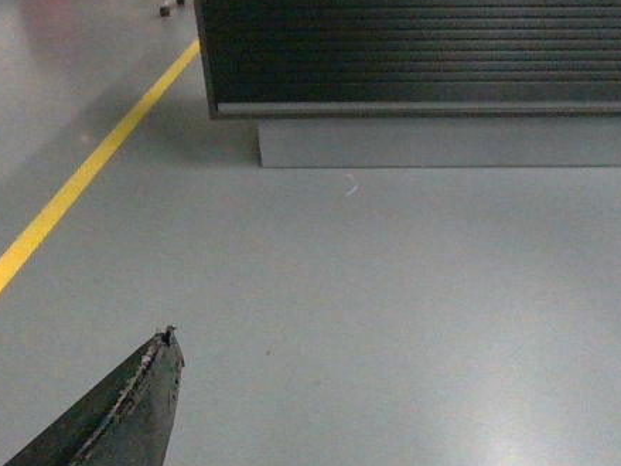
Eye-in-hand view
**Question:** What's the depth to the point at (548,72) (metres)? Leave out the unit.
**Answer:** 1.112

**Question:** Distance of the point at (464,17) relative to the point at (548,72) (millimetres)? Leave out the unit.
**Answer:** 212

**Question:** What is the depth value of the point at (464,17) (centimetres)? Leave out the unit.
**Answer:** 107.0

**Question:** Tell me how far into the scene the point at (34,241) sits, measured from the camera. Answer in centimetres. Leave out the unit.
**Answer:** 112.6

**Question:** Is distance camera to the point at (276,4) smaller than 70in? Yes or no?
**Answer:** Yes

